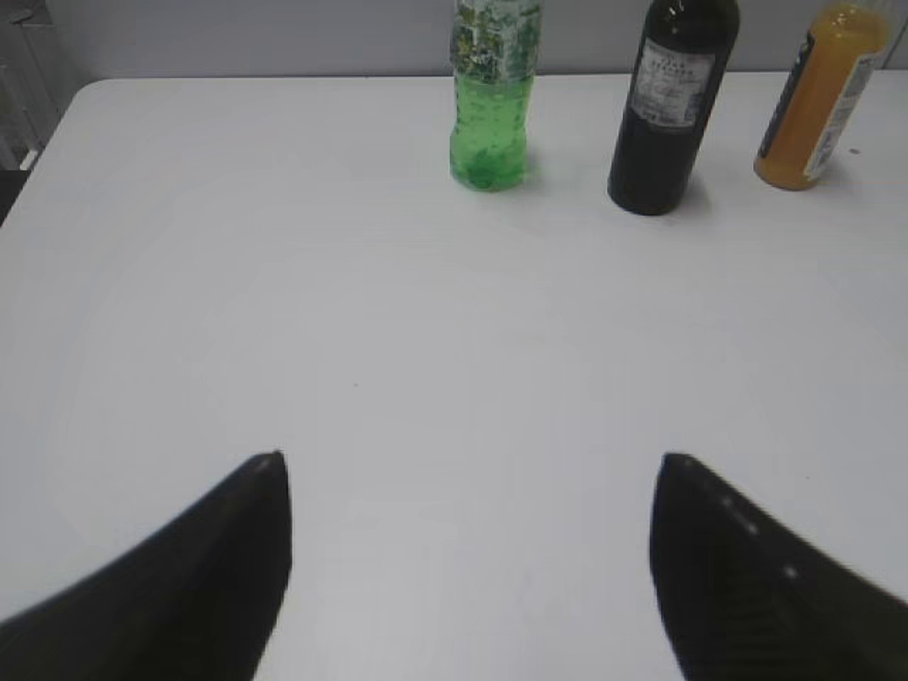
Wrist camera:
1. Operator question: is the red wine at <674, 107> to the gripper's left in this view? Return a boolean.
False
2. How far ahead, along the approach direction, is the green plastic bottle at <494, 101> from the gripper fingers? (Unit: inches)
16 in.
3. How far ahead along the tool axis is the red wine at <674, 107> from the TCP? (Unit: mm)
365 mm.
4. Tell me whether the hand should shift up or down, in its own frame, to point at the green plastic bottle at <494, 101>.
Up.
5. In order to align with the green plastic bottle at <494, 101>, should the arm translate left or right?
Right.
